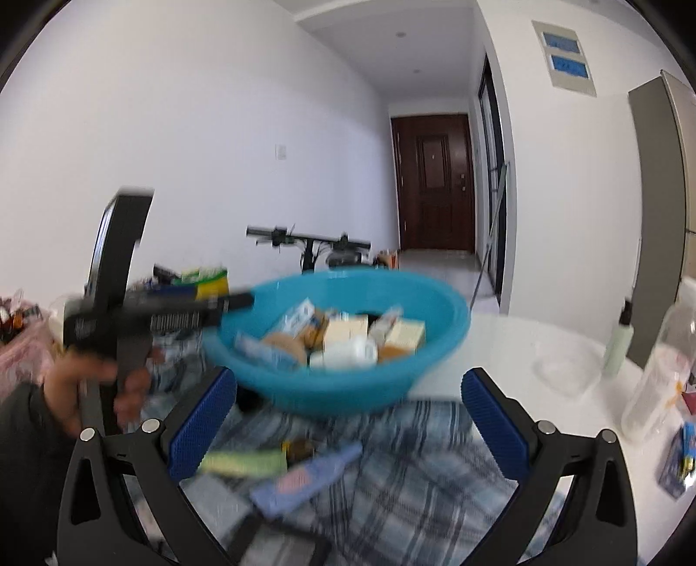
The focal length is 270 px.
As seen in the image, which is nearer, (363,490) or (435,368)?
(363,490)

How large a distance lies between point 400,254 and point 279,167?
3.056m

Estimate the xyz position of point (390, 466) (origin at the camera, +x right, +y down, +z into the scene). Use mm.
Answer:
(41, 164, 208)

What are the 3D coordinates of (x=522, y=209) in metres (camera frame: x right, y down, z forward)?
(0.932, -0.434, 1.146)

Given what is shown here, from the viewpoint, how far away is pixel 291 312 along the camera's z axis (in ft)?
1.425

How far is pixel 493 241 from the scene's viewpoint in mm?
2572

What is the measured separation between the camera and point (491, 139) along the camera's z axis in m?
2.091

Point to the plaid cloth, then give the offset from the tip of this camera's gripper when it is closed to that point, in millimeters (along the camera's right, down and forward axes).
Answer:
(413, 461), offset (62, 124, 80)

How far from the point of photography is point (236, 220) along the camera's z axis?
1.101m

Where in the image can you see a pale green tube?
(244,463)

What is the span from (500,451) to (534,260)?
1.520m

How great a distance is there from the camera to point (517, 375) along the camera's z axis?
0.301 metres

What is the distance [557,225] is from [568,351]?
1172 millimetres

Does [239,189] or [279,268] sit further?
[279,268]

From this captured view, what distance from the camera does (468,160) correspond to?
3.217 metres

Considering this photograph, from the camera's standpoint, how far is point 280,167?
4.385 feet

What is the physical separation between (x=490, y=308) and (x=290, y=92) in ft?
7.545

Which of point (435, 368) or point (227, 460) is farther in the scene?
point (435, 368)

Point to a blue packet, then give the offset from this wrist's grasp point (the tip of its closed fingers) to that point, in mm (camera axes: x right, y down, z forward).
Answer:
(304, 479), offset (-38, 128, 61)

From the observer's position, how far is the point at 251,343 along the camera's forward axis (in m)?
0.299
